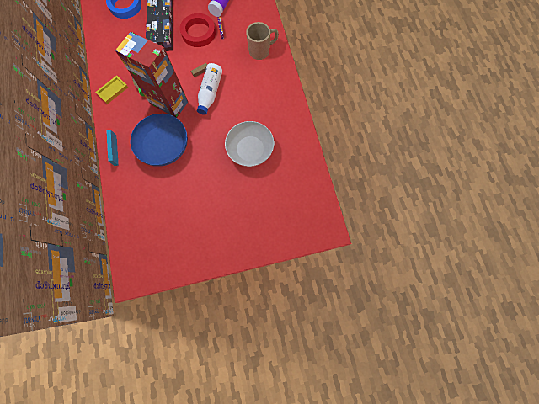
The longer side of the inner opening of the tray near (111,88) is 7.2 cm.
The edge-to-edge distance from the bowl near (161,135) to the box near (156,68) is 1.5 cm.
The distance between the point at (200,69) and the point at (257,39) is 20.7 cm.
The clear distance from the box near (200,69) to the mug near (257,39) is 13.7 cm.
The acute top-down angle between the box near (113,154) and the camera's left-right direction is 79°.
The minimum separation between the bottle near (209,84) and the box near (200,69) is 0.9 cm.
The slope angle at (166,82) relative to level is 90°.
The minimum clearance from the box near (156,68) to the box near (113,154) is 13.7 cm.
